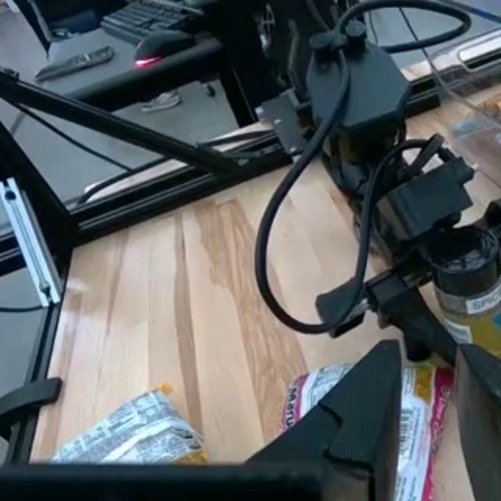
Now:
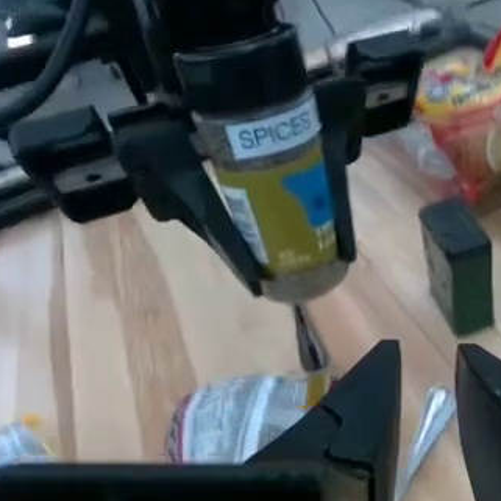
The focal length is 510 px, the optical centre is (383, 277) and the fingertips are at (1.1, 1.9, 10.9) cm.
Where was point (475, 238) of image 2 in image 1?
out of view
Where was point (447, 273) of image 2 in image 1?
out of view
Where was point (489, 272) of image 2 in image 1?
out of view
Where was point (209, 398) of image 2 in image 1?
[324, 379]
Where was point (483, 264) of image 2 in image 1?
out of view
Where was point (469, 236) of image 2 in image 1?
out of view
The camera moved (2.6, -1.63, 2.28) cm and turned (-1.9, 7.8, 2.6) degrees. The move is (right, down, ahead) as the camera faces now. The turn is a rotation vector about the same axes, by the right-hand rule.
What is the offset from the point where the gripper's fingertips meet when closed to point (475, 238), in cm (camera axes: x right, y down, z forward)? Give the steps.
Same point in image 1: out of view, so can't triangulate
Estimated depth ≈ 31.8 cm
Right of the camera = (x − centre x) × depth ÷ focal length = (475 − 383) × 31.8 ÷ 510 = 5.7 cm
Down from the camera = (y − centre y) × depth ÷ focal length = (238 − 277) × 31.8 ÷ 510 = -2.4 cm
Offset = (right, down, depth) − fingertips = (5.7, -2.4, 31.8) − (1.1, 1.9, 10.9) = (4.6, -4.3, 20.9) cm
Would closing now pinch that exact spot? no
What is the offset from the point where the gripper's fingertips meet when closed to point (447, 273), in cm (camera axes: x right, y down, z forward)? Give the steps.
Same point in image 1: out of view, so can't triangulate
Estimated depth ≈ 33.2 cm
Right of the camera = (x − centre x) × depth ÷ focal length = (447 − 383) × 33.2 ÷ 510 = 4.2 cm
Down from the camera = (y − centre y) × depth ÷ focal length = (273 − 277) × 33.2 ÷ 510 = -0.3 cm
Offset = (right, down, depth) − fingertips = (4.2, -0.3, 33.2) − (1.1, 1.9, 10.9) = (3.1, -2.2, 22.3) cm
Would closing now pinch that exact spot? no
